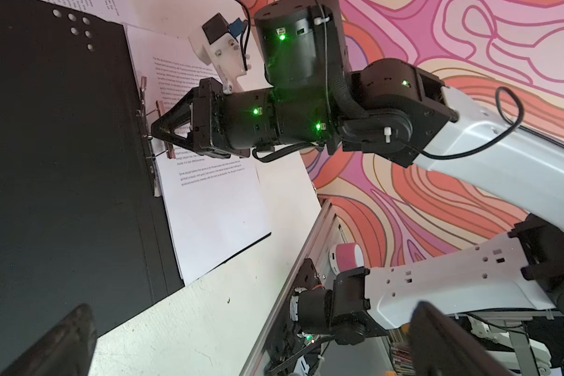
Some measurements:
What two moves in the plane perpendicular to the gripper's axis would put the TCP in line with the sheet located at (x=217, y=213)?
left: 1.7 inches, down: 7.7 inches
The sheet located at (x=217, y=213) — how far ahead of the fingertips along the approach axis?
11.8 inches
